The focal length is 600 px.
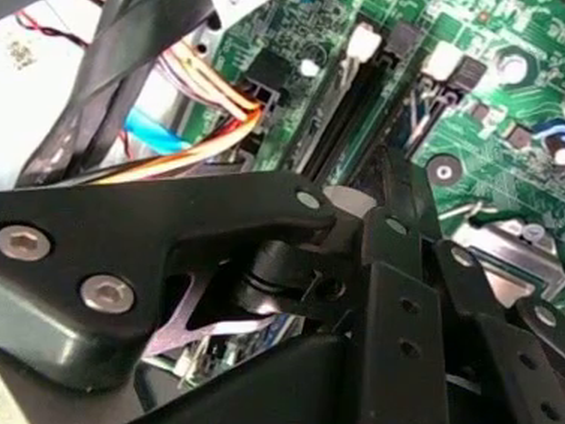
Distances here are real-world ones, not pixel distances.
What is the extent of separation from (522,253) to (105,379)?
0.520 ft

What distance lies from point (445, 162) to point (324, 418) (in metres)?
0.128

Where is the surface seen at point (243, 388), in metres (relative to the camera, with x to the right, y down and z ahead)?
(-0.005, 0.022, 0.075)

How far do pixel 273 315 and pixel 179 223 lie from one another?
0.094 ft

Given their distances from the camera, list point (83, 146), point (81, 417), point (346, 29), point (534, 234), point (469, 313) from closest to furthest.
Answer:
point (81, 417) < point (469, 313) < point (83, 146) < point (346, 29) < point (534, 234)

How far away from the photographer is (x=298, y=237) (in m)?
0.116

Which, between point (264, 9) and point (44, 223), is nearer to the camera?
point (44, 223)

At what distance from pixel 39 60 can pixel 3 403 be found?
9.5cm

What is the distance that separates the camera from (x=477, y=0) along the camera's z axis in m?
0.159

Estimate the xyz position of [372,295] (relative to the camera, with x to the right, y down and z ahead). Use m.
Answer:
(0.014, 0.013, 0.092)

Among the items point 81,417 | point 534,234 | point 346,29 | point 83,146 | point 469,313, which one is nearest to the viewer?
point 81,417

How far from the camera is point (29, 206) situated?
0.086m

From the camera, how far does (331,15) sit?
0.550 ft

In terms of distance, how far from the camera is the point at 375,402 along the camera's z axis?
7.1 centimetres

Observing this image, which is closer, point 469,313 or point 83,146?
point 469,313

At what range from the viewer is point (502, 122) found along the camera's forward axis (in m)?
0.177

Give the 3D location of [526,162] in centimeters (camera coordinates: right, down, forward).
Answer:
(7.8, -1.6, 18.3)

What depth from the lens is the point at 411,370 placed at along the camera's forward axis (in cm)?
7.9

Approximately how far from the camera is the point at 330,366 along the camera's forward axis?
85 mm

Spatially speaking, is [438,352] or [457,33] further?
[457,33]

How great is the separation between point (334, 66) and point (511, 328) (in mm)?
94

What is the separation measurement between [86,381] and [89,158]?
8.8 centimetres

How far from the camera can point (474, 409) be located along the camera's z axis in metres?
0.088
